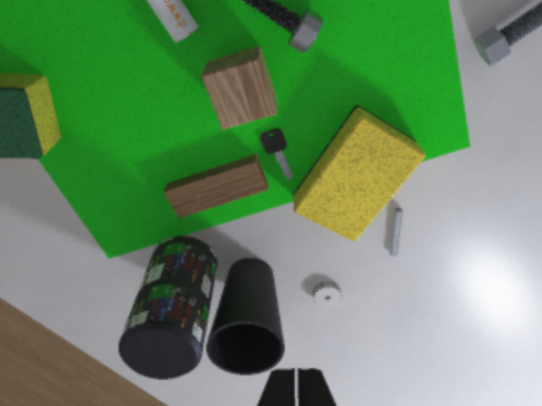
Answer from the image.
Q1. What distance separates the cup at pixel (247, 307) from the camera? Give it in cm. Return JSON.
A1. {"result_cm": 39.4}

Q2. The spot at pixel (32, 202): less than 26 centimetres from camera? Return JSON.
A2. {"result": false}

Q3. i need the depth for the block at pixel (216, 186)
Give it in cm. Return JSON.
A3. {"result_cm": 40.3}

Q4. Tell me the distance from the viewpoint to the key at pixel (276, 148). Give it in cm. Return JSON.
A4. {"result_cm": 39.9}

Q5. Give me the range from the camera to the cube at pixel (240, 88). Give it in cm. Return JSON.
A5. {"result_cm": 33.0}

Q6. How far is the sponge at pixel (357, 174) from me, looking through this camera? Give it in cm. Return JSON.
A6. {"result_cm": 38.0}

Q7. How far off is the cup at pixel (247, 307) from the key at pixel (276, 148)? Give it in cm. Return JSON.
A7. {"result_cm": 14.2}

Q8. Could you estimate how far the bolt at pixel (285, 18) is from the camera? Give it in cm. Return JSON.
A8. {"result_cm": 32.4}

